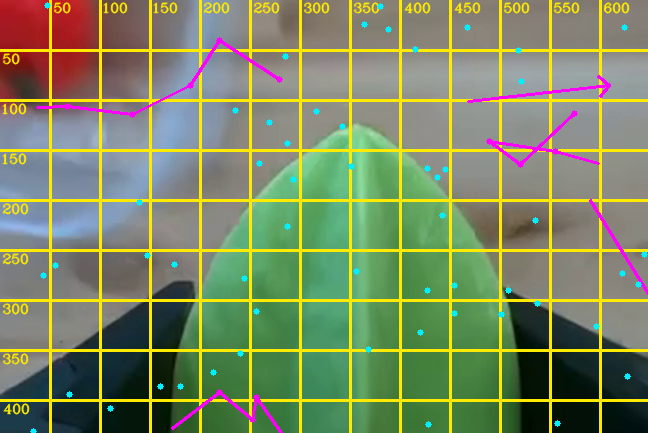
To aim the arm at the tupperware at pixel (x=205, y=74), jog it three centimetres left and three centimetres up.
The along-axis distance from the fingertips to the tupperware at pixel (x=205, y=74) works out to ten centimetres.
